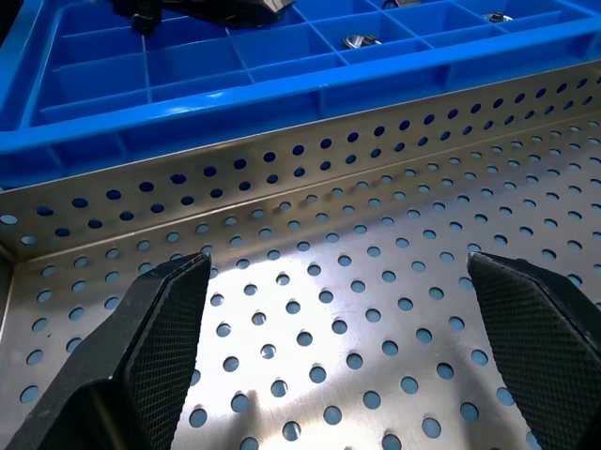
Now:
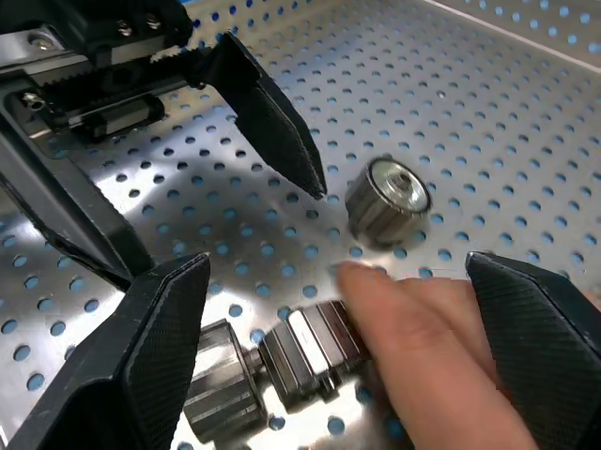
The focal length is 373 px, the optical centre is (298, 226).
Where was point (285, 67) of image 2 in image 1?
[481, 212]
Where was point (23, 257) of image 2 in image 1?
hidden
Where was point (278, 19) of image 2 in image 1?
[483, 136]
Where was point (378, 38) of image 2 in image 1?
out of view
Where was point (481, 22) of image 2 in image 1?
out of view
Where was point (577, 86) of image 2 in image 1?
out of view
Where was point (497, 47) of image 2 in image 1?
out of view
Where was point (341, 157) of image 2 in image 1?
hidden
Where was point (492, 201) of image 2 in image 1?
out of view
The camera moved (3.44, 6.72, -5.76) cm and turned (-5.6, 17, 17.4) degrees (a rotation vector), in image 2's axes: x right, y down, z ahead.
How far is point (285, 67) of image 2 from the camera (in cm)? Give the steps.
In image 1: (481, 212)
Lens distortion: small
With the camera's turn undone = (481, 212) rotated by (5.6, -17, -17.4) degrees = (344, 144)
Shift in y = 144 - 67 = 77 px
Pixels from centre = 144 - 226 = -82 px
Depth = (focal length * move down - pixels from centre * move ahead) / shift = (373 * 6.72 - (-82) * (-5.76)) / 77 = (2506.56 - 472.32) / 77 = 2034.24 / 77 = 26.4 cm
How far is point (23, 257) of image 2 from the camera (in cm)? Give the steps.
In image 1: hidden, so can't triangulate
Depth: about 17.2 cm
